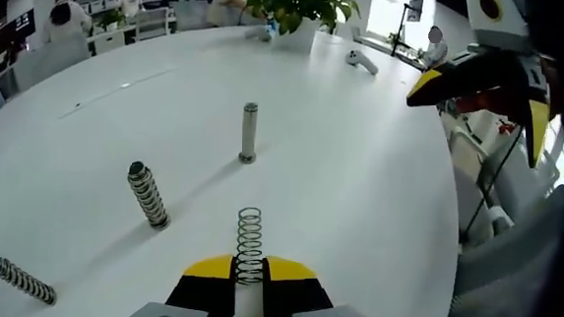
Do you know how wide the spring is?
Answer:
1.7 cm
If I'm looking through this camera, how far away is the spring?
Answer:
14.5 cm
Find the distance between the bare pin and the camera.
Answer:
18.1 cm
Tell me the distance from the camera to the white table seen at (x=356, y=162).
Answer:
21.6 cm
